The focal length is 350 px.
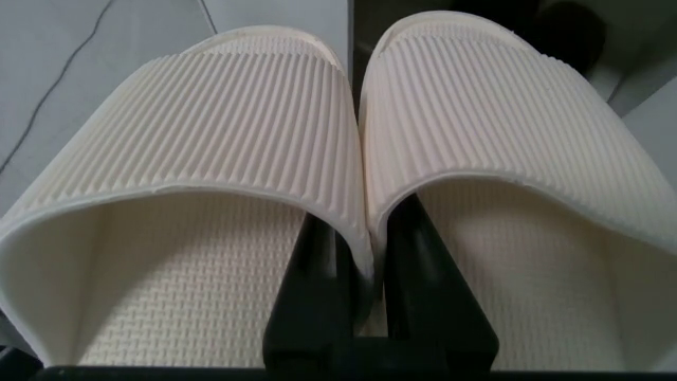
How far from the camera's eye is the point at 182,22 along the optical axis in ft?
3.57

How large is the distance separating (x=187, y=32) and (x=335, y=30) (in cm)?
86.2

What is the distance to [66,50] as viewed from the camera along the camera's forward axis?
1081mm

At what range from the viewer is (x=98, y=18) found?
44.19 inches

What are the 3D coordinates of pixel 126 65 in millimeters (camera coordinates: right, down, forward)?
(-635, -374, 1041)

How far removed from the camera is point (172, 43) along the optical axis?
105.6 cm

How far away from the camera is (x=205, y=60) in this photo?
0.423ft

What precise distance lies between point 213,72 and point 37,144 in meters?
1.16

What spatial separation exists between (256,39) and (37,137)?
1.14 m

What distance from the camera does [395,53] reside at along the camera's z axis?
13.7cm

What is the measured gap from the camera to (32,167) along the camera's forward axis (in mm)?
933

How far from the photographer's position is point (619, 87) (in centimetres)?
43.7

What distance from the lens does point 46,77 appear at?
1046 mm

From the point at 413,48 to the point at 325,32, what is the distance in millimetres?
318

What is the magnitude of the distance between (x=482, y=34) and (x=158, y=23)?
1.22m

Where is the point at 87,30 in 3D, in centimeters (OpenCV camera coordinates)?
(-80.1, -51.0, 110.6)

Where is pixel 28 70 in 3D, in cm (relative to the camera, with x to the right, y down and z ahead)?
(-94.9, -36.4, 106.0)
